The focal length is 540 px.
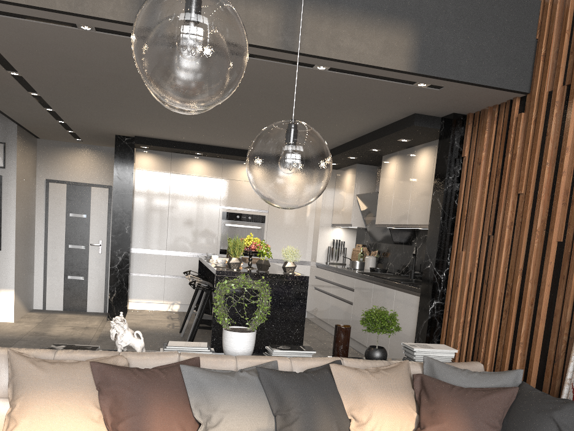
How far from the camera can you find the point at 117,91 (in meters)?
5.03

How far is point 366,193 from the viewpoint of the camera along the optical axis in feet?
22.9

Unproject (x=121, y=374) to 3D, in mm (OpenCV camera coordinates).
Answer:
(-826, 781, 2589)

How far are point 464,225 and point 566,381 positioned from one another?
1723 millimetres

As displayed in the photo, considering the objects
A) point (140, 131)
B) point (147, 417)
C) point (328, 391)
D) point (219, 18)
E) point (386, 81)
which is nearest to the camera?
point (219, 18)

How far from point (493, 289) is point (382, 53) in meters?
1.85

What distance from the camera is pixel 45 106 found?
6057 millimetres

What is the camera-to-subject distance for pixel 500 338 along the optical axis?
379 centimetres

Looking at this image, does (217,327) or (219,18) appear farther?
(217,327)

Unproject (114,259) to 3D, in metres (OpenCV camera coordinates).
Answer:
(-2.38, 0.61, 7.46)

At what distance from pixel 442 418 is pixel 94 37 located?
10.2 feet

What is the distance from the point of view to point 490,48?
3.84 metres

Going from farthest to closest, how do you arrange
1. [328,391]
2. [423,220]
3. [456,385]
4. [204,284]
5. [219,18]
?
1. [204,284]
2. [423,220]
3. [456,385]
4. [328,391]
5. [219,18]

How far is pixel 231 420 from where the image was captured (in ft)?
8.40

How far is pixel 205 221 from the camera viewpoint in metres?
8.08

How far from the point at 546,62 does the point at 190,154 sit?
17.2 feet

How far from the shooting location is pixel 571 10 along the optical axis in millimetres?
3627

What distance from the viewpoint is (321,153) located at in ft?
4.78

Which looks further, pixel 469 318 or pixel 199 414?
pixel 469 318

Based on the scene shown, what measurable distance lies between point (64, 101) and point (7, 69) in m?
0.99

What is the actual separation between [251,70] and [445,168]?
182 centimetres

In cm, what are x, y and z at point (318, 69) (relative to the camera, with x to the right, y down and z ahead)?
(22, -96, 384)

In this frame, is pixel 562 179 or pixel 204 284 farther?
pixel 204 284
